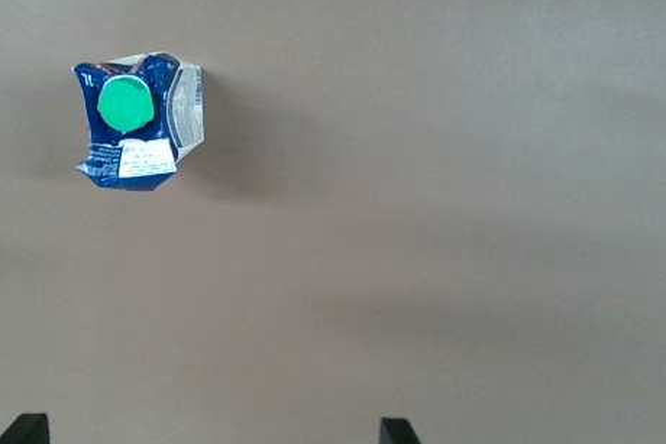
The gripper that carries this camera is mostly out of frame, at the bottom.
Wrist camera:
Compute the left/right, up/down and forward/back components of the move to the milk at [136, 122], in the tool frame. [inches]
2.4 to the left / 4.0 up / 7.5 forward

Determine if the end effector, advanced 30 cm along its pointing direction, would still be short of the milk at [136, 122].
No

